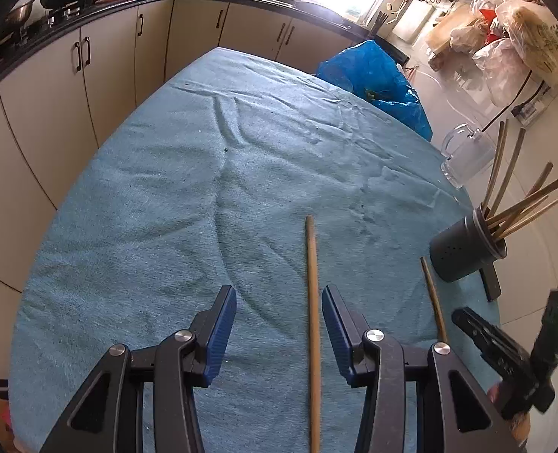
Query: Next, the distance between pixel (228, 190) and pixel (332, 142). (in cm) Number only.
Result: 18.4
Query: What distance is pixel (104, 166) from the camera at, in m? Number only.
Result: 0.176
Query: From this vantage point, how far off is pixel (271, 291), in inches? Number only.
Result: 7.1
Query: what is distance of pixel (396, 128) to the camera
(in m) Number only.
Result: 0.451
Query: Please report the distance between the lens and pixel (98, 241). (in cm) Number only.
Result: 14.5
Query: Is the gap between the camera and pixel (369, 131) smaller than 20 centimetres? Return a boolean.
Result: False
